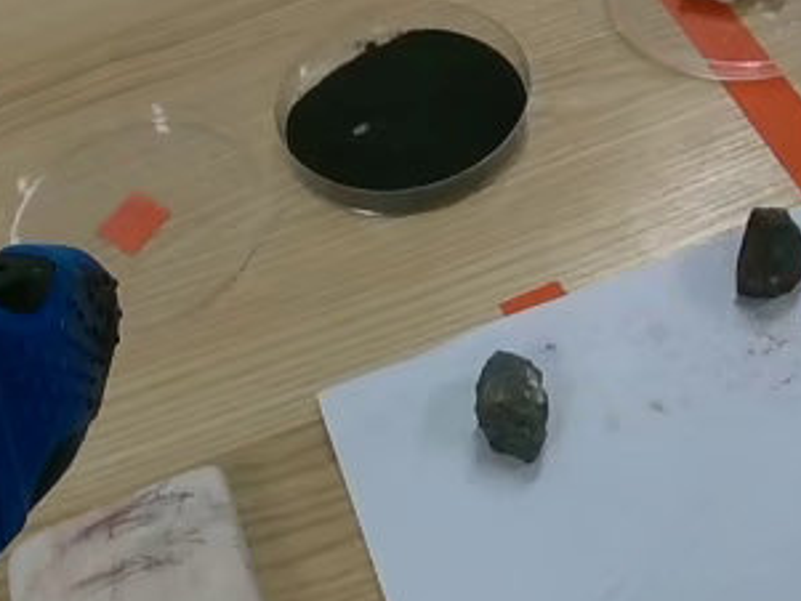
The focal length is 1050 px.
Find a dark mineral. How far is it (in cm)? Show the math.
Location: (509, 384)
Opposite edges: (512, 355), (512, 456)
Size in pixels = 456 - 355 = 101 px
True size ~ 2.7 cm
Distance from the camera = focal length * true size / size in pixels = 1050 * 2.7 / 101 = 28.1 cm
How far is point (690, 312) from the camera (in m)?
0.308
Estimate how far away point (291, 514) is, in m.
0.290
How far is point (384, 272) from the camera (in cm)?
33.1
